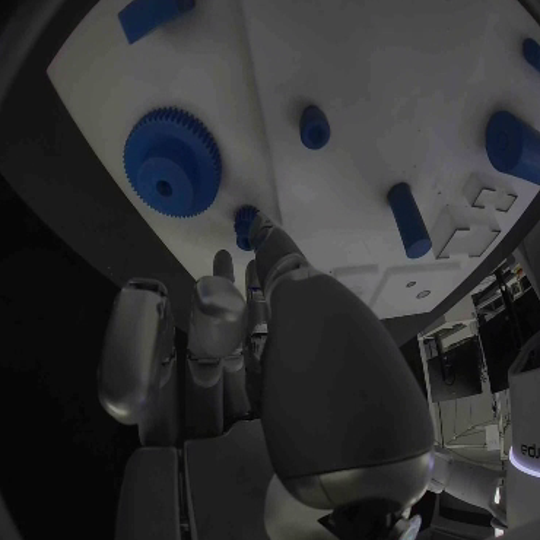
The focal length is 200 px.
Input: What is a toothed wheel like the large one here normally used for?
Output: Passing on turning motion
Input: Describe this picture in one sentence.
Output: A dark robotic hand reaches toward a small blue gear on a white surface, with a larger blue gear and several blue cylindrical parts nearby.
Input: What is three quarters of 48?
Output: It's 36
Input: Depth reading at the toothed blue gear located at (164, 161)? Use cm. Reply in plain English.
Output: I'd say 9.2 cm.
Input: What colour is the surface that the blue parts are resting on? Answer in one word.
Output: White
